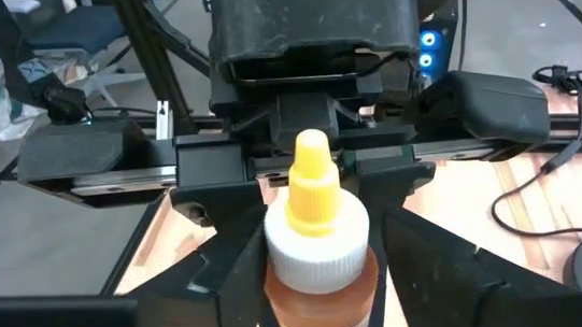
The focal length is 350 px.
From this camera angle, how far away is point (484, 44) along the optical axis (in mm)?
2369

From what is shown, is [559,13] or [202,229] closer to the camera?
[202,229]

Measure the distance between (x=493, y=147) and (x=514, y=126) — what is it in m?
0.027

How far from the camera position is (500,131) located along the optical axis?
120 millimetres

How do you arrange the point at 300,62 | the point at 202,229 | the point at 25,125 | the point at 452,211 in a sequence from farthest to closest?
1. the point at 25,125
2. the point at 202,229
3. the point at 452,211
4. the point at 300,62

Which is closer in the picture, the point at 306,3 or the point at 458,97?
the point at 306,3

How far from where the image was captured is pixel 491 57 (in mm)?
2249

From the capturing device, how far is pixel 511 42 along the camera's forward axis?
7.691 feet

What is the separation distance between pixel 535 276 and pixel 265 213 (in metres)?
0.064

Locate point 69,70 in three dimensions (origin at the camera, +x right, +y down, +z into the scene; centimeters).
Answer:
(-143.3, -60.3, 227.7)

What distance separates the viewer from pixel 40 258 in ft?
5.136

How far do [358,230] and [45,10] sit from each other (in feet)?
9.047

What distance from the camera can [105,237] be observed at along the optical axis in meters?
1.596

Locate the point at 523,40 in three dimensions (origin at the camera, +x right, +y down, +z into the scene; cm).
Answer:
(160.7, -85.1, 234.8)

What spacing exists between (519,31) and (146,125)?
273.1cm

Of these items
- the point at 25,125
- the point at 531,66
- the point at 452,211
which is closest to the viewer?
the point at 452,211

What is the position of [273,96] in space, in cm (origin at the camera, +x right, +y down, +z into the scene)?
(-0.6, -2.3, 11.9)

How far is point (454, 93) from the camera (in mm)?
126

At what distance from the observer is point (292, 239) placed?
0.086 m

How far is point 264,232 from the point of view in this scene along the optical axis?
9.5 centimetres

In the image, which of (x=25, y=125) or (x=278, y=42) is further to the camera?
(x=25, y=125)

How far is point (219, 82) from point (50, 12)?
8.858ft

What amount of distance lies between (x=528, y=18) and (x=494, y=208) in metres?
2.823
